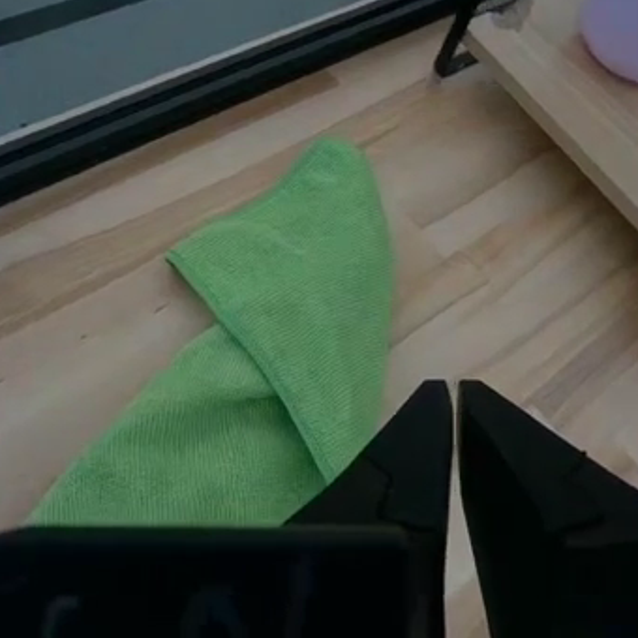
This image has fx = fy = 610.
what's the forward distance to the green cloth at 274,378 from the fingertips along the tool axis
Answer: Counting only the direction the gripper points, the green cloth at 274,378 is ahead of the jaw tips by 151 mm.
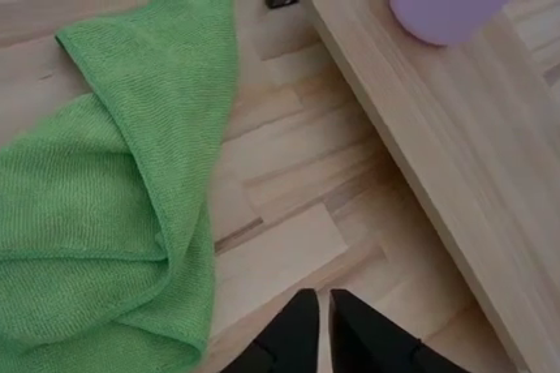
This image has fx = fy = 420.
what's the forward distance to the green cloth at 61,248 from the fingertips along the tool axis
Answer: Counting only the direction the gripper points, the green cloth at 61,248 is ahead of the jaw tips by 118 mm.
